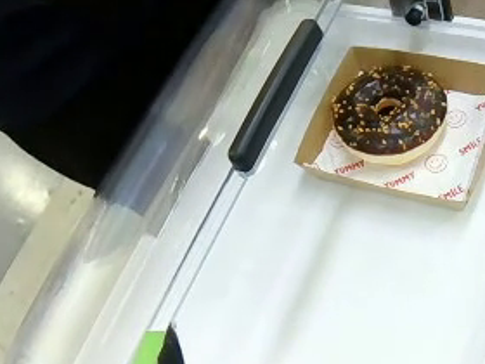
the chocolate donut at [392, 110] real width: 8.9 cm
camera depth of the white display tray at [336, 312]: 43.8 cm
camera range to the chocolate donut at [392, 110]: 49.6 cm
